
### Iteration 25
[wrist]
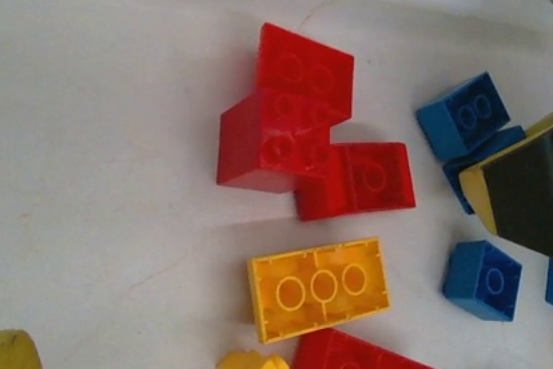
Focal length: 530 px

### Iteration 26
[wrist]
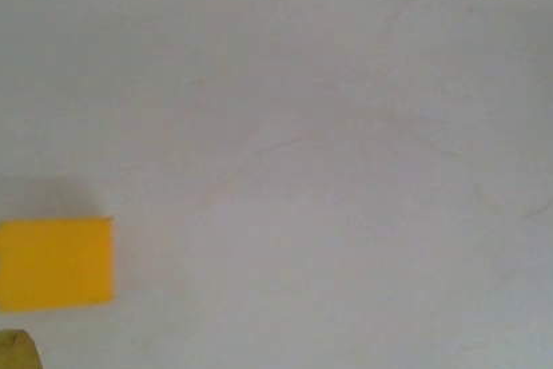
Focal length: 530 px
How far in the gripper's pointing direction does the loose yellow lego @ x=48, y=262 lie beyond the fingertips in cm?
8.0 centimetres along the approach axis.
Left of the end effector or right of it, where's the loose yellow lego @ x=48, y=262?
From what I can see, left.
